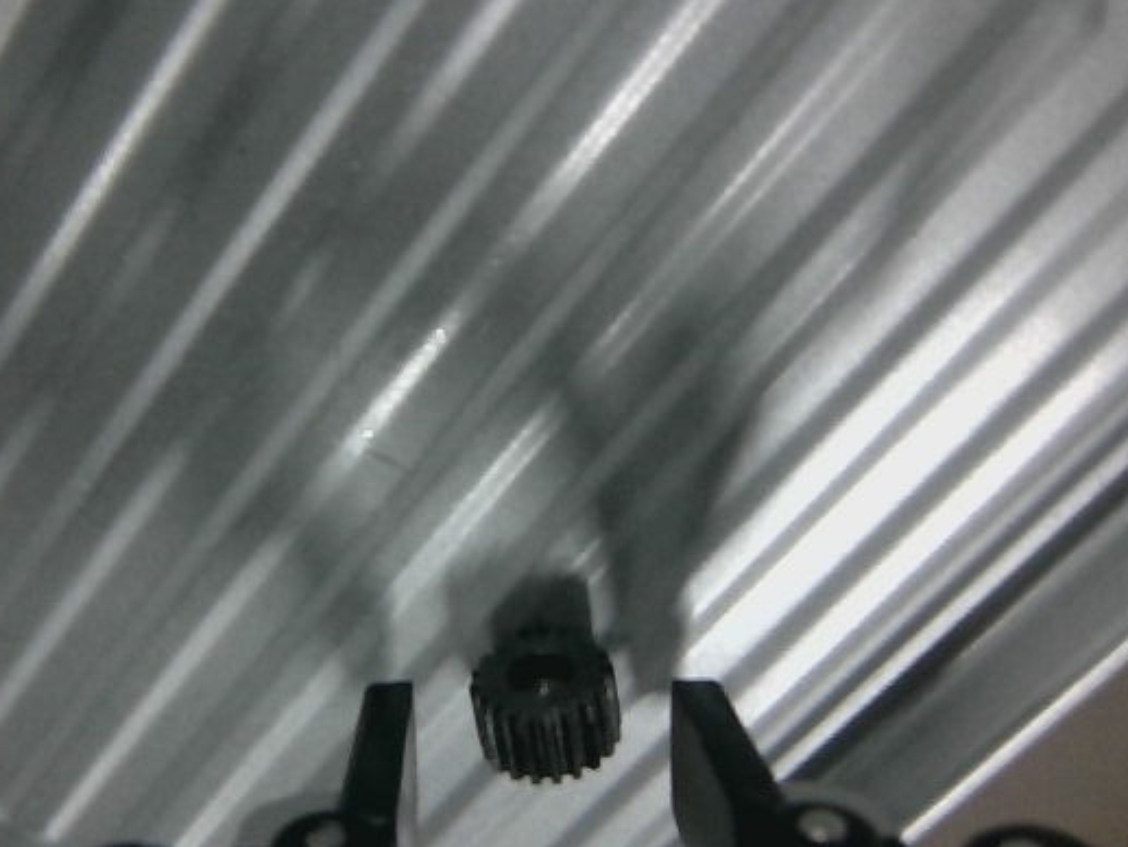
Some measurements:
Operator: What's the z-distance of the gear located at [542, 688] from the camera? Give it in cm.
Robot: Estimated at 15.2 cm.
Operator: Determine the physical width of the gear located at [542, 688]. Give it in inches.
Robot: Something like 0.8 in.
